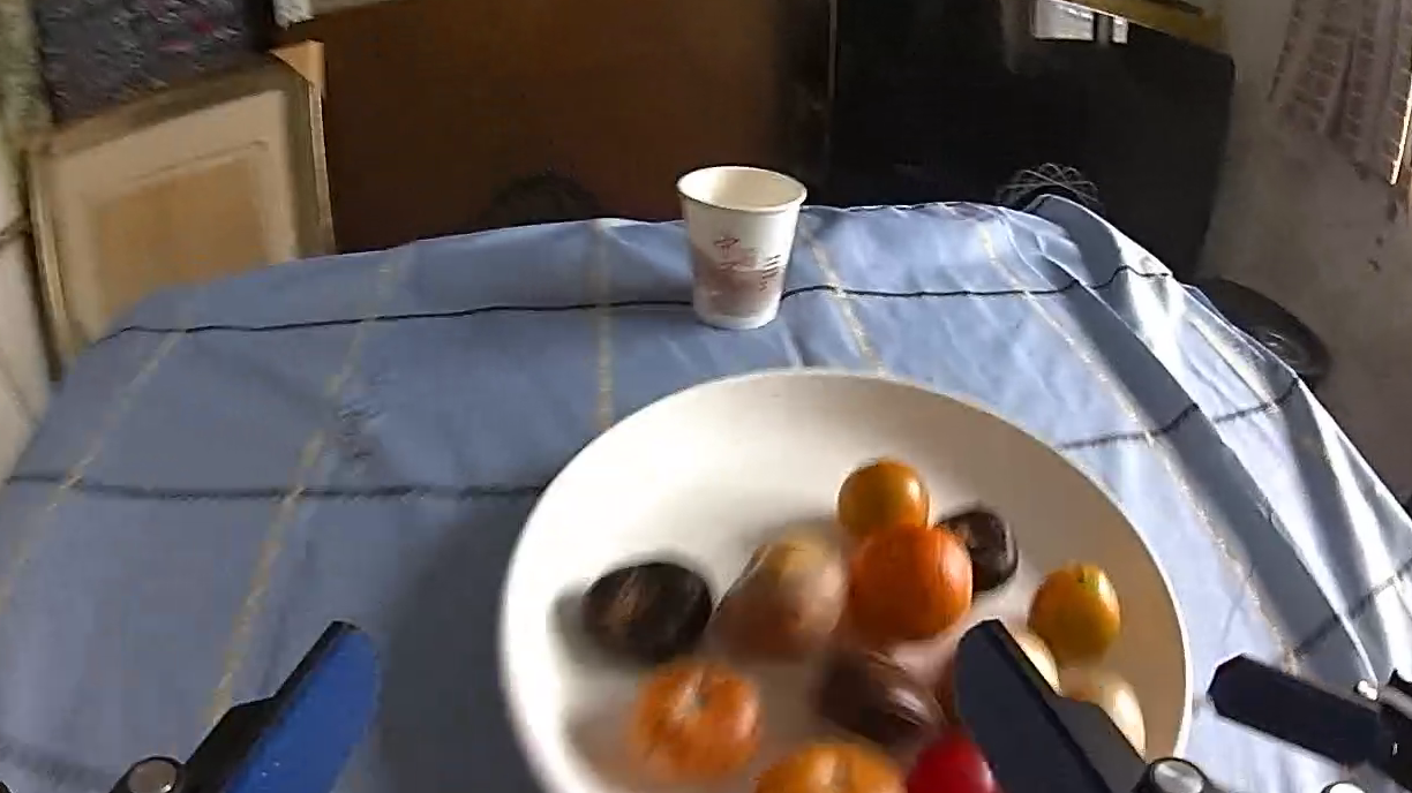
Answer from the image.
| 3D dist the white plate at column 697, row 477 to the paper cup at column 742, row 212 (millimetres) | 156 |
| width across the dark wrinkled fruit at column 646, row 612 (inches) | 1.7 |
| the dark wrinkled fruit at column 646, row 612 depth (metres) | 0.238 |
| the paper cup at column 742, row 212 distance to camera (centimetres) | 37.1 |
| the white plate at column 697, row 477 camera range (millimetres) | 307 |
